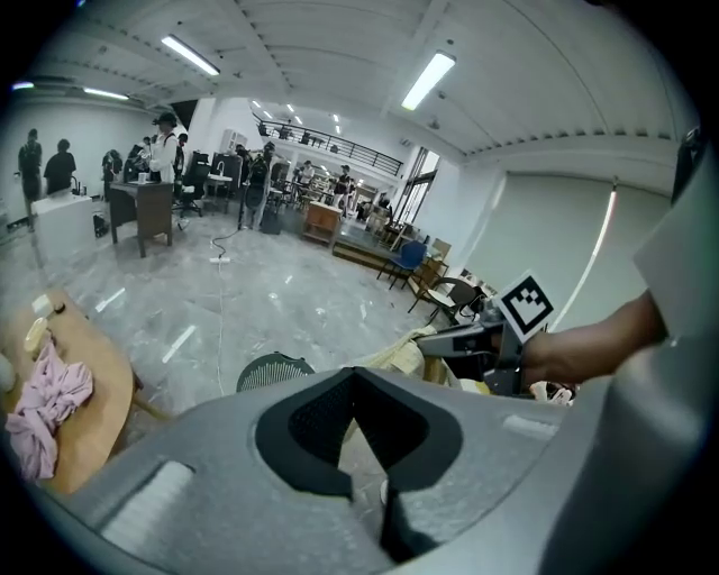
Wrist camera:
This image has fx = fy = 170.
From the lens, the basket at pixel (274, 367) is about 2.4 feet away.
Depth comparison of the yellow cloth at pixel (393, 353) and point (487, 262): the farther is point (487, 262).
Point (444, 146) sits 8.4 feet from the camera.
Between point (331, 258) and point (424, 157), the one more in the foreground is point (331, 258).
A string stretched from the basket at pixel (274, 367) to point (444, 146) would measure 13.8 feet.
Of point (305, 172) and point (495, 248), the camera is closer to point (495, 248).
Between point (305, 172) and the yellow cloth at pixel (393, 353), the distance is 14.8 feet.
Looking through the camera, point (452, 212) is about 9.6 feet away.
